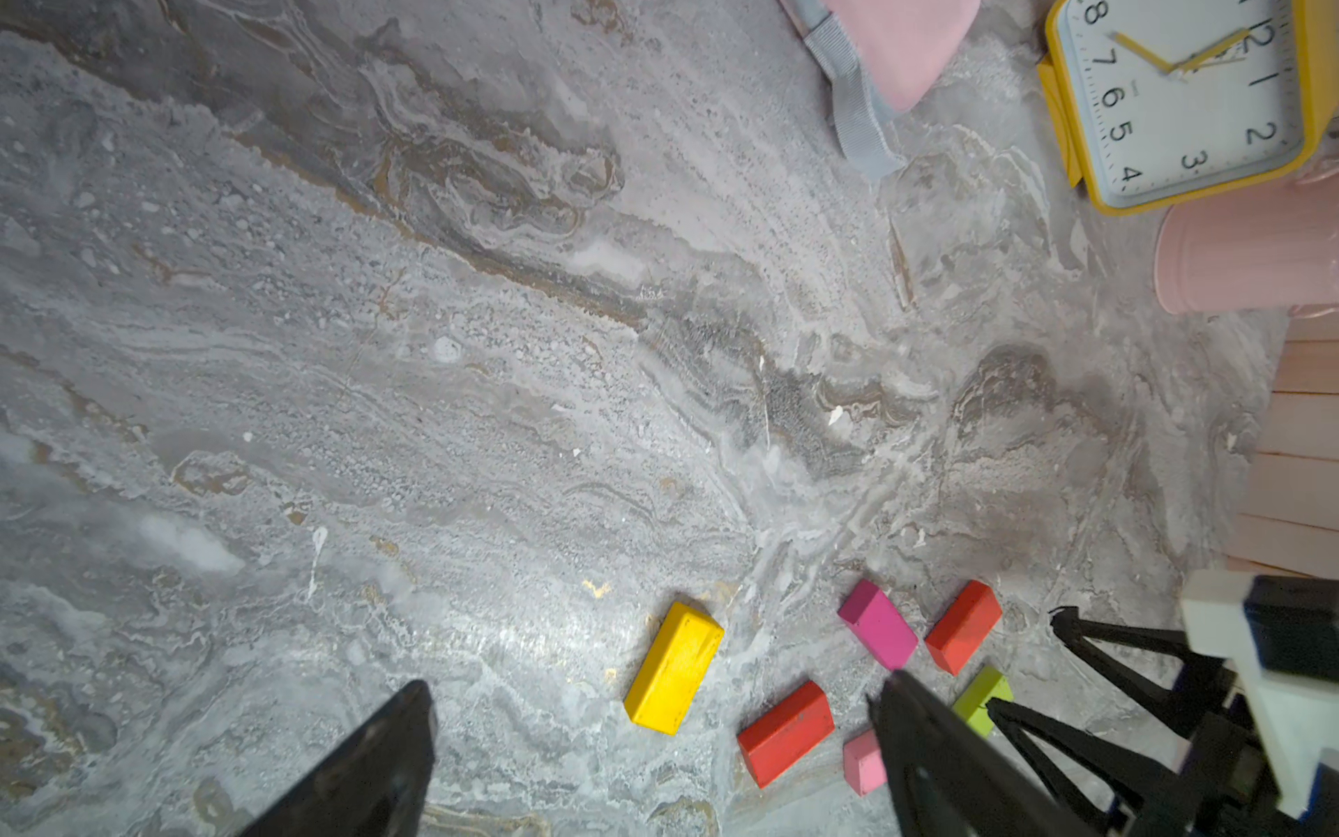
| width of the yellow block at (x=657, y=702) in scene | 3.2 cm |
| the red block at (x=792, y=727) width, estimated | 3.2 cm |
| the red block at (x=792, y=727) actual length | 6.1 cm |
